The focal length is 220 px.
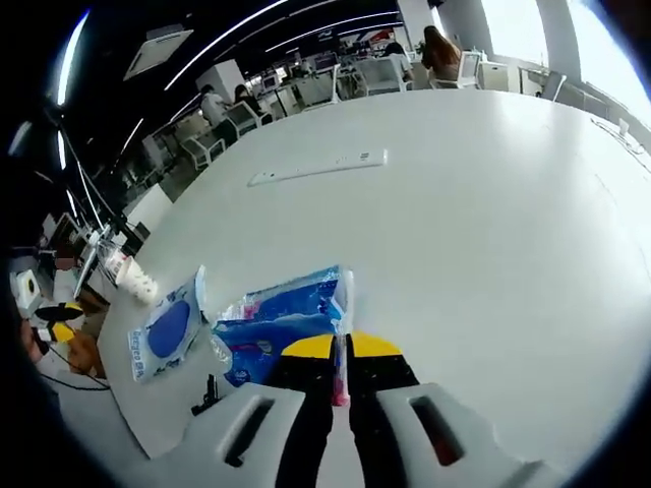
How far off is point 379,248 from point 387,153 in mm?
212

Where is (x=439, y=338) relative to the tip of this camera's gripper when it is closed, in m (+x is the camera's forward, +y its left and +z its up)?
(0.012, -0.070, -0.022)

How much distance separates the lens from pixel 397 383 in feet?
0.194

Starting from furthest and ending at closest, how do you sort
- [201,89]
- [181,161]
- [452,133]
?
[181,161], [201,89], [452,133]

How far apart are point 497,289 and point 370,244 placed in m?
0.137

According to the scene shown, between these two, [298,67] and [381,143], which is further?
[298,67]

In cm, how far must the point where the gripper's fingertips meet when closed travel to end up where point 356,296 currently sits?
6.2

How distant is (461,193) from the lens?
231mm

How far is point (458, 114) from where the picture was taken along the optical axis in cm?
40.5

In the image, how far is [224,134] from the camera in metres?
2.643

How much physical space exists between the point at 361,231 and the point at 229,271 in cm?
18.4

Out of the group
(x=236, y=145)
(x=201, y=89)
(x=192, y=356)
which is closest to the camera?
(x=192, y=356)

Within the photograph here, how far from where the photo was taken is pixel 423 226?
0.218 m

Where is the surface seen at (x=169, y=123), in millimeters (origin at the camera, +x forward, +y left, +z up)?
(3319, 3804, 2633)

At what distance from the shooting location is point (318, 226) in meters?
0.270

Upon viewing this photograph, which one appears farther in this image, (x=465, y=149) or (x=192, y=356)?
(x=465, y=149)

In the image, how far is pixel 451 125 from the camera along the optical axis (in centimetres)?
36.9

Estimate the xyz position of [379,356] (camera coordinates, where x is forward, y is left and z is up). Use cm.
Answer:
(7.7, -1.8, -4.8)

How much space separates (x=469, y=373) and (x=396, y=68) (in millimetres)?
2363

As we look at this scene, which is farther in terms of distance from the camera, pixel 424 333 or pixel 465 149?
pixel 465 149

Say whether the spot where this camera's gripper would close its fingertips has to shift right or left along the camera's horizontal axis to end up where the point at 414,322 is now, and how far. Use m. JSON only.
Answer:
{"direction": "right", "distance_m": 0.053}

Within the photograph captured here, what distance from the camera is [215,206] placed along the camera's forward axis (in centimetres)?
43.4

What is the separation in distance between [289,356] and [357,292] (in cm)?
12.3

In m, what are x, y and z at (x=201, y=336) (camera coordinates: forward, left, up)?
(0.202, 0.159, -0.117)

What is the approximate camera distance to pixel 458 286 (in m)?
0.162

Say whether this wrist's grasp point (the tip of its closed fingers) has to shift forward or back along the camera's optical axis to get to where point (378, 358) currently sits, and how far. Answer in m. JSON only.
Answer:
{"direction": "back", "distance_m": 0.052}

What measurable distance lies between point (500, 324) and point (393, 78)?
2.397 metres
